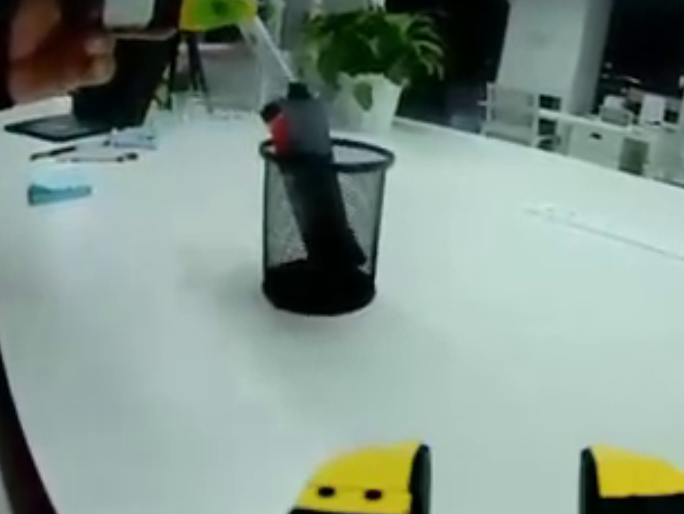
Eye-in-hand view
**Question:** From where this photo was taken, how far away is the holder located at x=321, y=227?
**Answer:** 0.282 m from the camera.

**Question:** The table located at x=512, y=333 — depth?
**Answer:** 0.292 m.

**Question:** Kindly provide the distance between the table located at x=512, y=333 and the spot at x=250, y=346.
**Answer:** The distance is about 0.166 m.

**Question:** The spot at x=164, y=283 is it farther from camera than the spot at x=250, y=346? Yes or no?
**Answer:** yes

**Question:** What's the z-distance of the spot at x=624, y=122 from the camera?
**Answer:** Somewhere near 4.599 m.

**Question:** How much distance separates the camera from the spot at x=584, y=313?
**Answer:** The depth is 0.318 m.

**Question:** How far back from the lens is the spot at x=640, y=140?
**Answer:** It's roughly 2.859 m from the lens.

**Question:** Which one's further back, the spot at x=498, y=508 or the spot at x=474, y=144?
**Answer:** Looks like the spot at x=474, y=144.

